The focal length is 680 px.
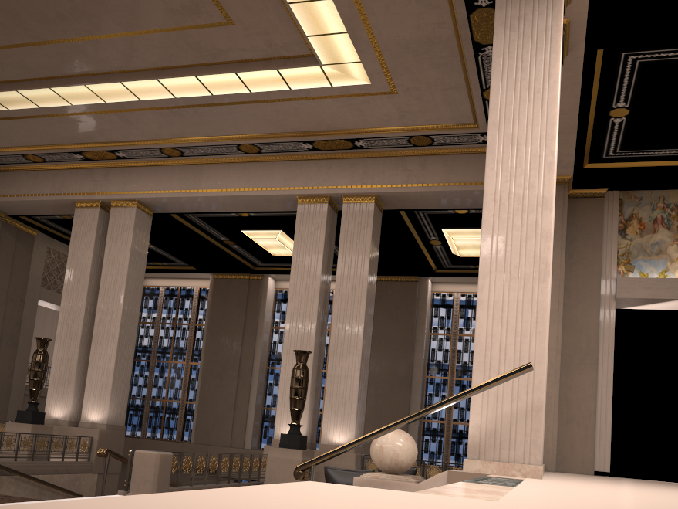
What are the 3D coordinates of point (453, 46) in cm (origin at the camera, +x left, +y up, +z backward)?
(-176, 316, -1100)

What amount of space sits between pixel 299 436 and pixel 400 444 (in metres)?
5.60

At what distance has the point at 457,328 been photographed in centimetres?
2066

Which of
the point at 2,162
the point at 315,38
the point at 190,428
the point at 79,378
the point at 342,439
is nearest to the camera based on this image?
the point at 315,38

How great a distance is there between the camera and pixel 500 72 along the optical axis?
7.47 meters

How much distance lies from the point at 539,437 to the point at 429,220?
33.9 feet

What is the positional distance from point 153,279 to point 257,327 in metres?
4.81

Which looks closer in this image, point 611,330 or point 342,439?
point 611,330

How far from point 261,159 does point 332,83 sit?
358 cm

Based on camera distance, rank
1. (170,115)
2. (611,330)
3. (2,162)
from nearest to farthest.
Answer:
1. (611,330)
2. (170,115)
3. (2,162)

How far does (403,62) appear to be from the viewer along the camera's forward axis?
11535 mm

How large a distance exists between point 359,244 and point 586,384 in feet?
17.4

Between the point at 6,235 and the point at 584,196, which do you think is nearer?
the point at 584,196

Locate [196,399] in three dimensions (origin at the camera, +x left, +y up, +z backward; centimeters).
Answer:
(468, -473, -2190)

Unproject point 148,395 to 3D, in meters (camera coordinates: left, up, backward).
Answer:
(6.58, -4.85, -23.08)

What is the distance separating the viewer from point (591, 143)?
11.8 m

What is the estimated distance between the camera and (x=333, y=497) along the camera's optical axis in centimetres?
200

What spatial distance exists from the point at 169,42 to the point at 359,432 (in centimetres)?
801

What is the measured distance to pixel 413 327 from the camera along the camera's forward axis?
67.0 feet

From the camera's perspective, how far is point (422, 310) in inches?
810

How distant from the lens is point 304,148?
14.9m

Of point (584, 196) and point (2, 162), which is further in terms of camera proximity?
point (2, 162)

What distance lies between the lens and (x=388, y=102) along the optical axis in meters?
12.8
